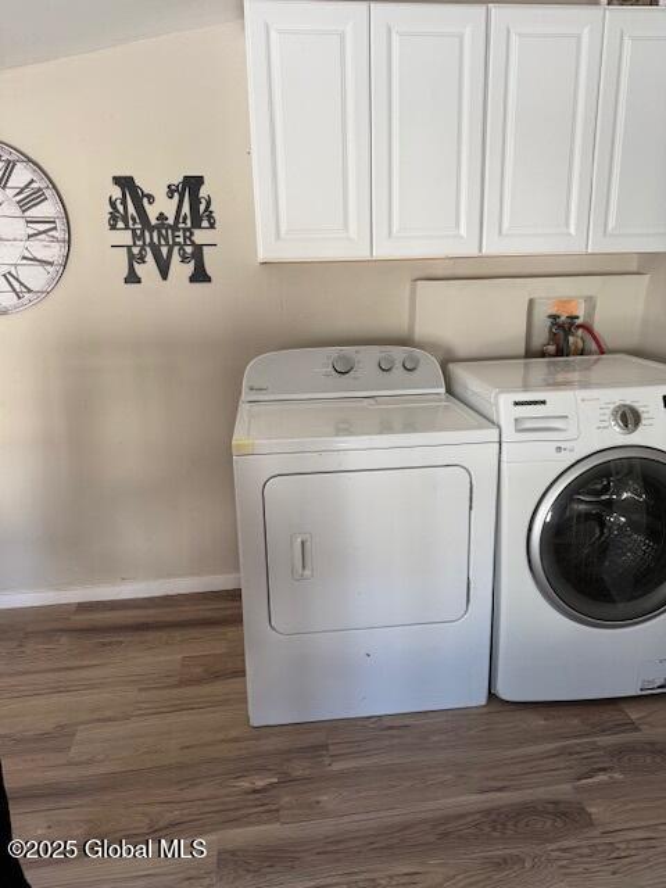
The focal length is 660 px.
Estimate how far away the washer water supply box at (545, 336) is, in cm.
257.0
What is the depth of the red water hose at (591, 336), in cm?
256.2
